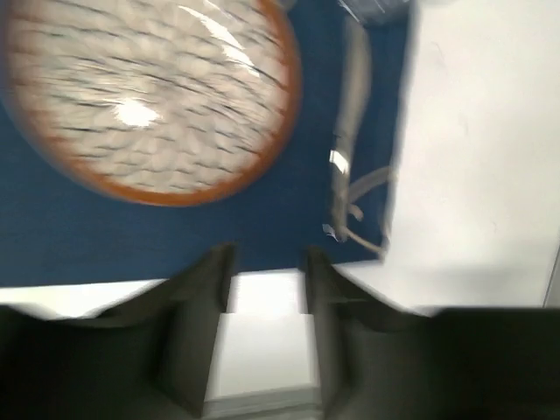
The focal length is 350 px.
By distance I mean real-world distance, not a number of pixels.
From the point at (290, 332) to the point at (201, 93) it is 27.0 cm.
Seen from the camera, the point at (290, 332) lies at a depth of 39.2 cm.
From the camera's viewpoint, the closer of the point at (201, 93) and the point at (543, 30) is the point at (201, 93).
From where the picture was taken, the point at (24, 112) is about 26.5 cm away.
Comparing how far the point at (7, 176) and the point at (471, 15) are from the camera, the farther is the point at (471, 15).
